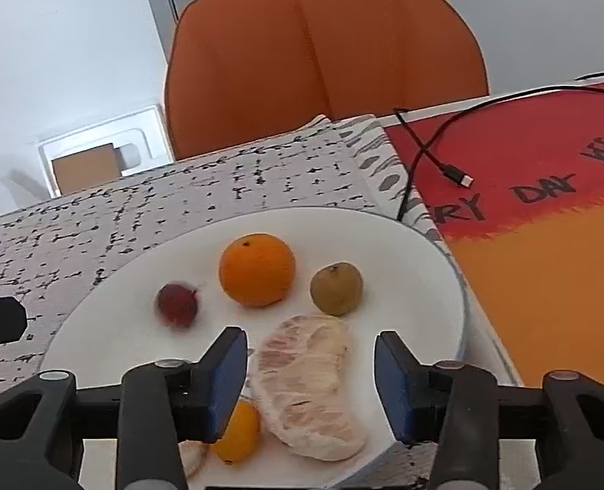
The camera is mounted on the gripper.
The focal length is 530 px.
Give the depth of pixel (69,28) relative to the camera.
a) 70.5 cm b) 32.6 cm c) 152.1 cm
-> c) 152.1 cm
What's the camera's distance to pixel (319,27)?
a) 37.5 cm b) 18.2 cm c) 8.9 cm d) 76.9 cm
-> d) 76.9 cm
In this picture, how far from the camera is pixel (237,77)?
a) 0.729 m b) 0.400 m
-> a) 0.729 m
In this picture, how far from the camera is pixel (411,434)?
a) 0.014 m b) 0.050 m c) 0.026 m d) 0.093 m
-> d) 0.093 m
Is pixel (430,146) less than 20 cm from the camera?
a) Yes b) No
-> b) No
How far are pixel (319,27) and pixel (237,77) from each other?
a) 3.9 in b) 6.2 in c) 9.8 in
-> b) 6.2 in
